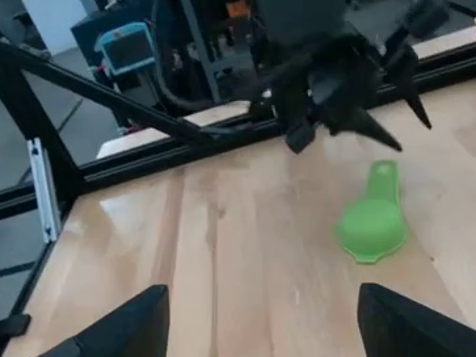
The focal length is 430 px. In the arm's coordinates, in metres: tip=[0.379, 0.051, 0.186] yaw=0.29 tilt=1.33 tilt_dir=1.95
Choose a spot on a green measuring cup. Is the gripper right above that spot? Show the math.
Green measuring cup: at (371, 231)
Where the gripper would land: below the image
Error right in the image ≈ 0.065 m
Error up in the image ≈ 0.218 m
Image right, in the arm's axes = (cos(yaw), sin(yaw)) = (cos(0.29), sin(0.29)) = (0.958, 0.286)
Image up, in the arm's axes = (-sin(yaw), cos(yaw)) = (-0.286, 0.958)
Move = error right × image right + error up × image up = 0.065 × (0.958, 0.286) + 0.218 × (-0.286, 0.958) = (0.000, 0.227) m
New position = tip + move = (0.379, 0.051) + (0.000, 0.227) = (0.379, 0.278) m
Length of the move = √(0.000² + 0.227²) = 0.227 m
Lined up (within 0.02 m)? 0.227 ≥ 0.02, so no
